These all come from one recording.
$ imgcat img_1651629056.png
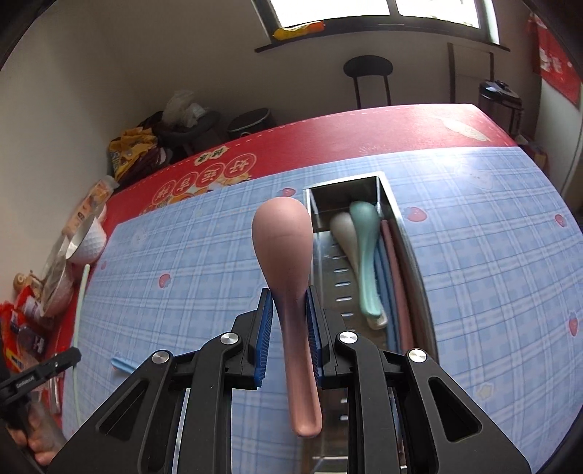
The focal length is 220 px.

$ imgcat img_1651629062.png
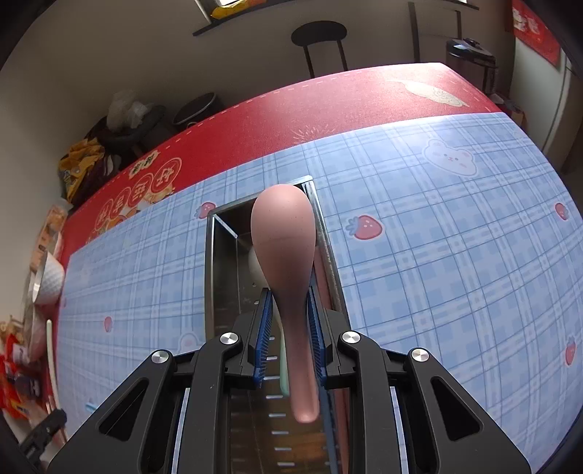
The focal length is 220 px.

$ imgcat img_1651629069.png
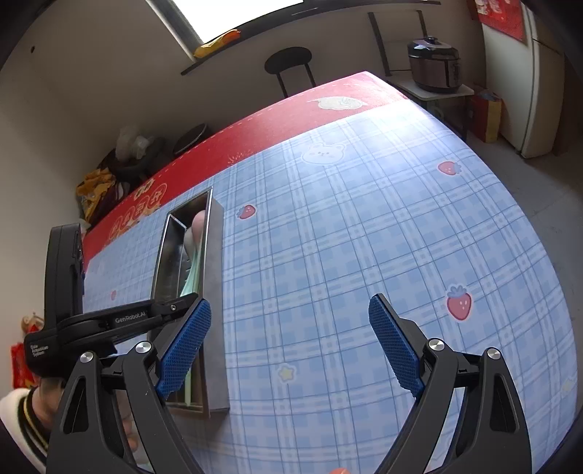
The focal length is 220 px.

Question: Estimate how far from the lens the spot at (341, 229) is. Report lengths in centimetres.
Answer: 22.8

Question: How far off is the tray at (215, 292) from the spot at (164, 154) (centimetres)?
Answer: 131.7

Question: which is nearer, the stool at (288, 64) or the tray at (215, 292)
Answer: tray

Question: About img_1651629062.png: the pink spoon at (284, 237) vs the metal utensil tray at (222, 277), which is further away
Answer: metal utensil tray

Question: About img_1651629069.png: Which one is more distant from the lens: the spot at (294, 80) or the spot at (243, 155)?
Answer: spot at (294, 80)

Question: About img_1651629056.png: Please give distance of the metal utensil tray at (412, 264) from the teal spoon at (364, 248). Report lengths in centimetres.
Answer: 5.7

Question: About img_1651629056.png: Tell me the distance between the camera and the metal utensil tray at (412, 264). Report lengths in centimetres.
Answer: 16.1

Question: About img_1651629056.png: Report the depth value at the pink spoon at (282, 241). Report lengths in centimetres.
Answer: 11.3

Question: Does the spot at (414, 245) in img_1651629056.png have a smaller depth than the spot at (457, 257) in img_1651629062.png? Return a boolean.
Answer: False

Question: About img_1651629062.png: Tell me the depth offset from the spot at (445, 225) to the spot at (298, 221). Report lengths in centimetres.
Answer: -4.3

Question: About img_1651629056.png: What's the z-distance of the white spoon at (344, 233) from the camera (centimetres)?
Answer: 22.8

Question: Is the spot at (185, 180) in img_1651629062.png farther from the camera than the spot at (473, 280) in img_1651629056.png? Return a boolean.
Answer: True

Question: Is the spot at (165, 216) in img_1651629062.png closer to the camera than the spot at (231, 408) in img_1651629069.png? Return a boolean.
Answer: False

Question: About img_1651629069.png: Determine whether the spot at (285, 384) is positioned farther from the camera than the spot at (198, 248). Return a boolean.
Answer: False

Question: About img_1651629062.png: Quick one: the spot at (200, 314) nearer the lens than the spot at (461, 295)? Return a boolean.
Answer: False

